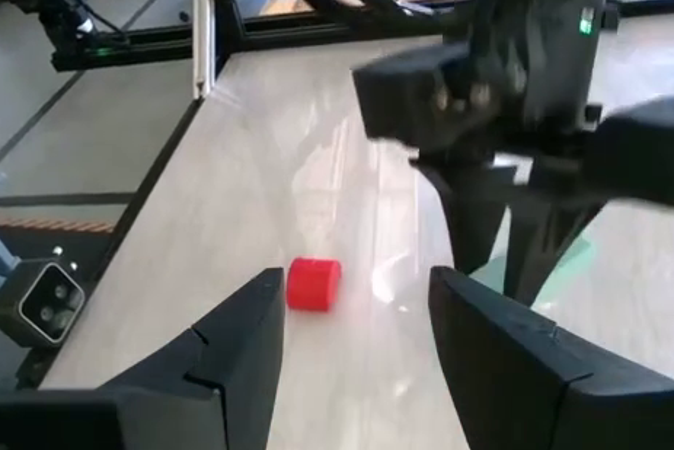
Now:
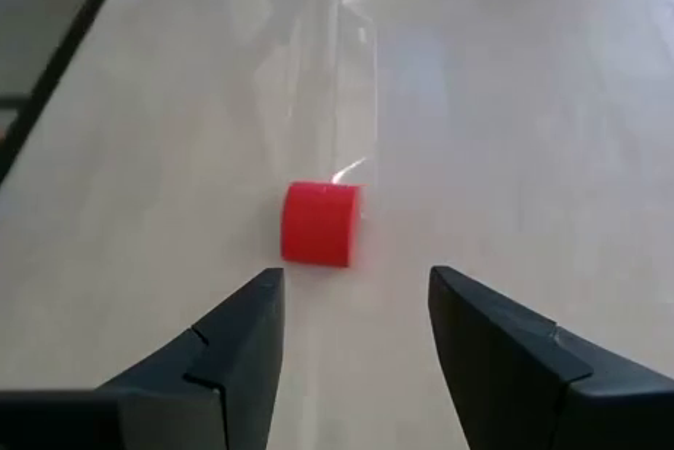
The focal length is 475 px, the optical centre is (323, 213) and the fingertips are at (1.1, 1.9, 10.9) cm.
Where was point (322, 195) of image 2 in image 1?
[312, 266]
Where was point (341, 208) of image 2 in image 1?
[324, 274]
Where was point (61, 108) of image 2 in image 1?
[156, 200]
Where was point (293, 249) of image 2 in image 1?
[293, 300]
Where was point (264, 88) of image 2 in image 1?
[291, 193]
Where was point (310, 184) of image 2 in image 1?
[304, 258]
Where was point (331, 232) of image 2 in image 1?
[318, 289]
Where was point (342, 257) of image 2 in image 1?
[324, 305]
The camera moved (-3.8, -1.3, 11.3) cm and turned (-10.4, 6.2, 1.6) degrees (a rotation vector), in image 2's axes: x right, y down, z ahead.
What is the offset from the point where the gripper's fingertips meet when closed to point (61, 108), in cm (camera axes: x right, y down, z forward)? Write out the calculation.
Same point in image 1: (156, 200)
Lens distortion: small
Corrected for the turn = (156, 200) rotated by (10.4, -6.2, -1.6) degrees = (90, 115)
Disparity in x = 90 - 61 = 29 px
Pixels from centre = 90 - 323 = -233 px
Depth = (focal length * move right - pixels from centre * move ahead) / disparity = (475 * (-3.8) - (-233) * 11.3) / 29 = (-1805 - (-2632.9)) / 29 = 827.9 / 29 = 28.5 cm
Right of the camera = (x - centre x) * depth / focal length = (61 - 323) * 28.5 / 475 = -15.7 cm
Down from the camera = (y - centre y) * depth / focal length = (108 - 213) * 28.5 / 475 = -6.3 cm
From the fingertips = (right, down, depth) - fingertips = (-15.7, -6.3, 28.5) - (1.1, 1.9, 10.9) = (-16.8, -8.2, 17.6) cm
Between the fingers? no
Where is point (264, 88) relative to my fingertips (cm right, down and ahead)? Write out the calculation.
Same point in image 1: (291, 193)
Lens distortion: small
Corrected for the turn = (291, 193) rotated by (10.4, -6.2, -1.6) degrees = (235, 106)
Disparity in x = 235 - 264 = -29 px
Pixels from centre = 235 - 323 = -88 px
Depth = (focal length * move right - pixels from centre * move ahead) / disparity = (475 * (-3.8) - (-88) * 11.3) / (-29) = (-1805 - (-994.4)) / (-29) = -810.6 / (-29) = 28.0 cm
Right of the camera = (x - centre x) * depth / focal length = (264 - 323) * 28.0 / 475 = -3.5 cm
Down from the camera = (y - centre y) * depth / focal length = (88 - 213) * 28.0 / 475 = -7.4 cm
From the fingertips = (right, down, depth) - fingertips = (-3.5, -7.4, 28.0) - (1.1, 1.9, 10.9) = (-4.6, -9.3, 17.1) cm
Between the fingers? no
